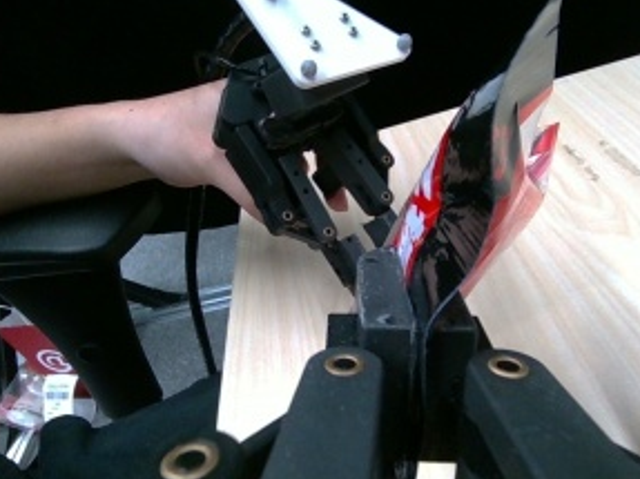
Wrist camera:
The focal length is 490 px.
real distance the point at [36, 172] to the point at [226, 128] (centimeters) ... 16.8
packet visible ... yes
